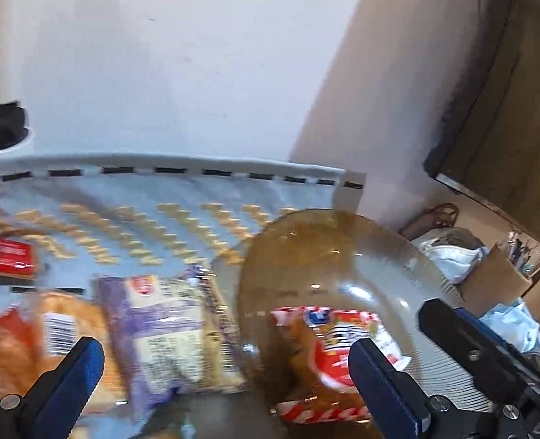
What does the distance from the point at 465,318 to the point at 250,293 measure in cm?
14.1

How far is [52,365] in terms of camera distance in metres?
0.110

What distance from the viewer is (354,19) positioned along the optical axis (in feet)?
0.758

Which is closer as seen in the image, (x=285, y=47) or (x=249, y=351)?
(x=249, y=351)

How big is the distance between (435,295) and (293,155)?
232 millimetres

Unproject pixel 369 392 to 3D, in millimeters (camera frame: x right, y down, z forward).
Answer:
(37, 58, 85)

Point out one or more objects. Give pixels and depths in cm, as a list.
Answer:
- plate (327, 251): 31.5 cm
- purple packet (170, 342): 16.1 cm
- red bag (323, 365): 17.0 cm
- patterned blue cloth (141, 193): 21.2 cm

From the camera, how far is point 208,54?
22.4 cm

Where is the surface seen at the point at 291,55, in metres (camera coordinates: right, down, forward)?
(0.025, -0.155, 0.246)

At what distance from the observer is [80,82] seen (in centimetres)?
19.7

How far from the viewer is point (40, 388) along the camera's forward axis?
0.053 meters

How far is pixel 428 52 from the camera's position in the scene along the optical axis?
0.881 ft

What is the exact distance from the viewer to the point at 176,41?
207 mm

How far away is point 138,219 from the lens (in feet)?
0.732

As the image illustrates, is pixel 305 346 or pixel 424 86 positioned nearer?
pixel 305 346

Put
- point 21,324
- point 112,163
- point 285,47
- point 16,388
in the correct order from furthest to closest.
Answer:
point 285,47, point 112,163, point 21,324, point 16,388

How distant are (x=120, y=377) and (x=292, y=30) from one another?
0.304m

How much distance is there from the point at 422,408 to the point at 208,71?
27.0 centimetres
